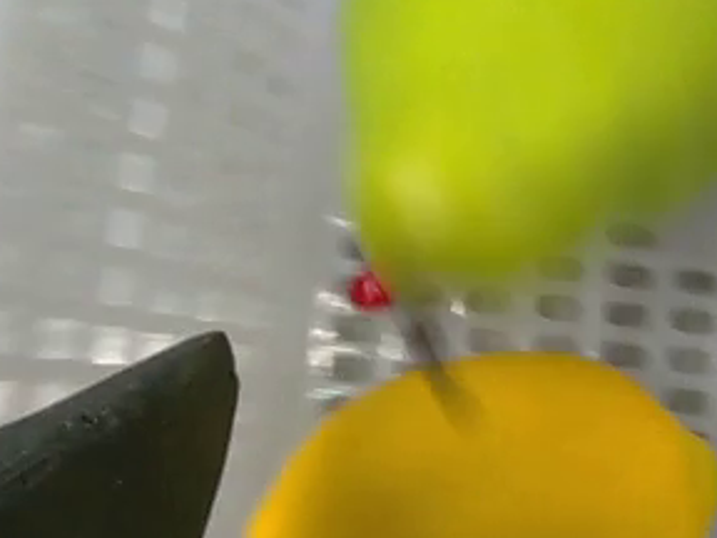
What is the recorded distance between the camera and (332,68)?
0.801 feet

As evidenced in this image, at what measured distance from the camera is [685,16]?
0.16m

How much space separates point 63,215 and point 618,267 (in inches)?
4.99

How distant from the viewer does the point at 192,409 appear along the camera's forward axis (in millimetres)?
142

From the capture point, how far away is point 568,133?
15.4cm

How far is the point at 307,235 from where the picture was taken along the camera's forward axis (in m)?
0.24

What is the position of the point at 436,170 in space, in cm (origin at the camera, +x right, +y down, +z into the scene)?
(1.3, -1.6, 15.6)

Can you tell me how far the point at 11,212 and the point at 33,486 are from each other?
0.07 m

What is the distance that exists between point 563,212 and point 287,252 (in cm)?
9.5

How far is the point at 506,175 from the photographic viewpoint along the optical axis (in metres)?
0.15

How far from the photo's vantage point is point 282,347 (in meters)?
0.24

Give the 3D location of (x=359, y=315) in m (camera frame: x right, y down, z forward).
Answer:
(0.001, 0.011, 0.240)

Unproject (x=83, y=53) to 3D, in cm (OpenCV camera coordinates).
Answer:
(-4.4, -3.5, 17.0)

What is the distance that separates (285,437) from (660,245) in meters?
0.10

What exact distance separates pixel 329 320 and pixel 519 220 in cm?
9.2

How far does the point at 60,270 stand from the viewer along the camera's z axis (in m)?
0.17

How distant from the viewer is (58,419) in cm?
11.6
